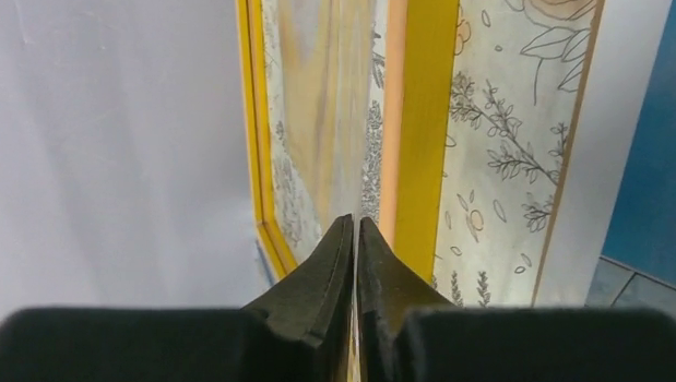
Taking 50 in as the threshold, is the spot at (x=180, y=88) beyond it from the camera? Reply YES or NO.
NO
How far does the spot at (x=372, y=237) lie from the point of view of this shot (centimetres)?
11.9 cm
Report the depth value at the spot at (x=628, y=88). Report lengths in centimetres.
9.7 cm
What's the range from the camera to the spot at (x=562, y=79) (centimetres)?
11.9 cm
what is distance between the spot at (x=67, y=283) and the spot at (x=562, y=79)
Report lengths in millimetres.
650 mm
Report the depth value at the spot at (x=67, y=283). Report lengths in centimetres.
61.1 cm
